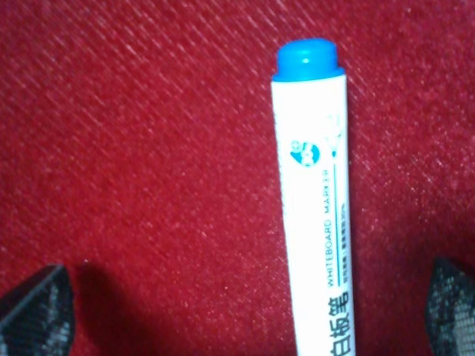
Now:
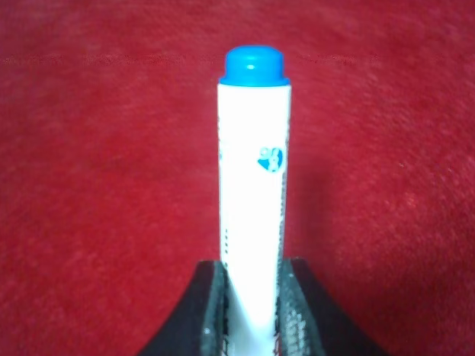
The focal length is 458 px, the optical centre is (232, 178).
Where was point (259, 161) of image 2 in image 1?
moved
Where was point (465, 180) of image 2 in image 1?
[467, 173]
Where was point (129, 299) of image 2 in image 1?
out of view
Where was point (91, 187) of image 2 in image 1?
out of view
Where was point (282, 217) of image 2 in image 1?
moved
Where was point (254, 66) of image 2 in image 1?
moved
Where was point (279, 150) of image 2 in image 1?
moved
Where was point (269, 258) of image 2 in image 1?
moved
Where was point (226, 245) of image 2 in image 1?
moved
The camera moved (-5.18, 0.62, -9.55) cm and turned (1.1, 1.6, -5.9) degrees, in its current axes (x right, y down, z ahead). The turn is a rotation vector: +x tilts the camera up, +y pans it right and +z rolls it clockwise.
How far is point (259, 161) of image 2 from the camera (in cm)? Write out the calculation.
Same point in image 1: it moved, so can't triangulate
Depth ≈ 9.9 cm
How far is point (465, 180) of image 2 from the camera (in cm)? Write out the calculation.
Same point in image 1: (467, 173)
Lens distortion: small
Without the rotation = (467, 173) rotated by (-1.1, -1.6, 5.9) degrees = (450, 205)
Disparity in y = 205 - 180 = 25 px
Pixels from centre = 205 - 178 = 27 px
Depth = (focal length · move down - pixels from centre · move ahead) / disparity = (458 · 0.62 - 27 · (-9.55)) / 25 = (283.96 - (-257.85)) / 25 = 541.81 / 25 = 21.7 cm
